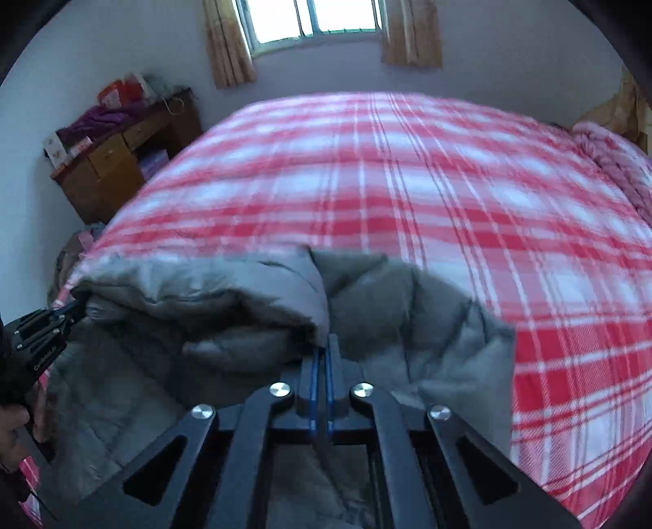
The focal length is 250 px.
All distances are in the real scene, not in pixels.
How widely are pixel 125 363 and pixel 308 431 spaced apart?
17.4 centimetres

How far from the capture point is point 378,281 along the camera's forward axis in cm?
17.0

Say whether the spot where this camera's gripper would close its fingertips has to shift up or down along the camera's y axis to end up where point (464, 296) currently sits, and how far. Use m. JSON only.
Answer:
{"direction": "up", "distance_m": 0.023}

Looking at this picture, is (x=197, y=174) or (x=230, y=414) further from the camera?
(x=197, y=174)

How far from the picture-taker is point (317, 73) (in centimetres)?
129.4

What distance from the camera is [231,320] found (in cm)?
12.9

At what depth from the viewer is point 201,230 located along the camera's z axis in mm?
305

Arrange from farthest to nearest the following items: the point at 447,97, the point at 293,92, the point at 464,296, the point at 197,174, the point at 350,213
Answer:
the point at 293,92 → the point at 447,97 → the point at 197,174 → the point at 350,213 → the point at 464,296

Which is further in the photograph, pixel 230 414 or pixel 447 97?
pixel 447 97

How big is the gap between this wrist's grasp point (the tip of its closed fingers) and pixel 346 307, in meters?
0.044

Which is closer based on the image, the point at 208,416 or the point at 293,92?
the point at 208,416

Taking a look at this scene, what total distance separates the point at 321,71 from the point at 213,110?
0.928m

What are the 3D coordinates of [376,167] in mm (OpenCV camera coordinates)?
(87, -164, 342)

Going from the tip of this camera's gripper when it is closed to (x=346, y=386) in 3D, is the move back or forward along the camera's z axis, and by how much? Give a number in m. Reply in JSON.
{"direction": "back", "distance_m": 0.048}

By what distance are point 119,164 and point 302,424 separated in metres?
1.656

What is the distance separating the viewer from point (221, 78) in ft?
4.188

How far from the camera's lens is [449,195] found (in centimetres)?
28.0

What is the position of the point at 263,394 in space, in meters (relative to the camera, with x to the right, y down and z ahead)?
(-0.018, 0.039, 0.075)

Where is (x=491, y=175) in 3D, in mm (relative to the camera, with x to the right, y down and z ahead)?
(281, -165, 308)

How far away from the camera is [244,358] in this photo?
0.121 meters

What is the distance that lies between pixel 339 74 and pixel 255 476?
188.7cm

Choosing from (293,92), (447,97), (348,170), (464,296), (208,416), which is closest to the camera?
(208,416)

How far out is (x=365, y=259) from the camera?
18.3 centimetres

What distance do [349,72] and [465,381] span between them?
184.0 cm

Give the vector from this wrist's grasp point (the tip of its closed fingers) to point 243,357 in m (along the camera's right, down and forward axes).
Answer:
(-0.040, 0.006, -0.008)

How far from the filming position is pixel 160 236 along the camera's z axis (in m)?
0.317

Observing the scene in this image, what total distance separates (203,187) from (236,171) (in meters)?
0.067
